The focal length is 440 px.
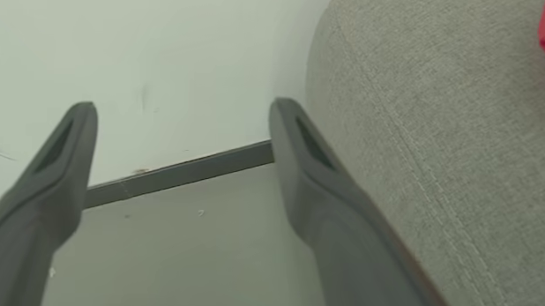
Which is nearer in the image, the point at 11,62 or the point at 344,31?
the point at 344,31

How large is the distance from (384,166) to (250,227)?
373 millimetres

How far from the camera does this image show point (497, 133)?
215mm

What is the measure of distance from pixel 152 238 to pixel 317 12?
1.239 feet

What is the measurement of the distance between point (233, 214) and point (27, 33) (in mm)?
361

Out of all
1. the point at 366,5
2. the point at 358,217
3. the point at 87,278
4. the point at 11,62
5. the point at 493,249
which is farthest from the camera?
the point at 87,278

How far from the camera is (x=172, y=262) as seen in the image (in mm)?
592

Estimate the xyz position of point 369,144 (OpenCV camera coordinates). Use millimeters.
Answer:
(54, -6, 270)

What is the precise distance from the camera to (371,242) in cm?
7.2

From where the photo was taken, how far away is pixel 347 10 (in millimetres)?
329

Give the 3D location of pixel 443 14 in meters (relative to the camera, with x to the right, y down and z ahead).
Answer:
(0.095, -0.080, 0.270)

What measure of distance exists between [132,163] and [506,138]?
0.509m

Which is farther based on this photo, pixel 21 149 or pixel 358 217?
pixel 21 149

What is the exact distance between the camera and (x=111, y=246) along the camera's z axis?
0.627 meters

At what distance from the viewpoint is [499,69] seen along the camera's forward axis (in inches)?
9.09

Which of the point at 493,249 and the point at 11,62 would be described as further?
the point at 11,62

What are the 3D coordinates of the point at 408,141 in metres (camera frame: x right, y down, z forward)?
(0.066, -0.007, 0.242)

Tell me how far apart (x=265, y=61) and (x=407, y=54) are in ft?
0.911

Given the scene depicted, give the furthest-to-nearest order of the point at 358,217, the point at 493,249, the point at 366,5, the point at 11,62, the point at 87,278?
the point at 87,278
the point at 11,62
the point at 366,5
the point at 493,249
the point at 358,217

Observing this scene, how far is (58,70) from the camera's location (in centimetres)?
48.1

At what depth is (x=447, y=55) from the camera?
25.0 cm

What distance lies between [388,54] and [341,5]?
3.18 inches

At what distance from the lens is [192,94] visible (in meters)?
0.547
